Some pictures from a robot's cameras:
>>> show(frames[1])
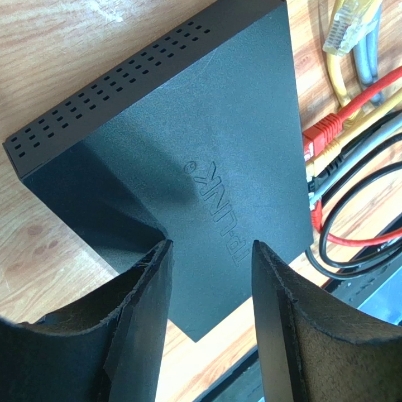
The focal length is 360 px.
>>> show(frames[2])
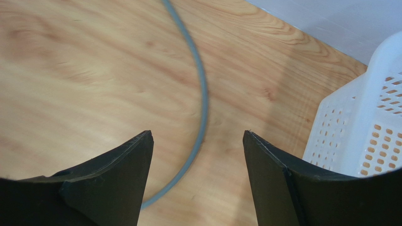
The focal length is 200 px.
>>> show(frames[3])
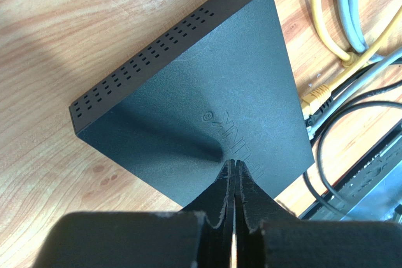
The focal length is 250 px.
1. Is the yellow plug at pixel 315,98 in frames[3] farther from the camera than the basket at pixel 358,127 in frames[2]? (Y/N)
Y.
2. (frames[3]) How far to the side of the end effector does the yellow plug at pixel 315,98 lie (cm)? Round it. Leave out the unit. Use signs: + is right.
6
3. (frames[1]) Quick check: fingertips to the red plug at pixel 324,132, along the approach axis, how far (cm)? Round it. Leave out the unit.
7
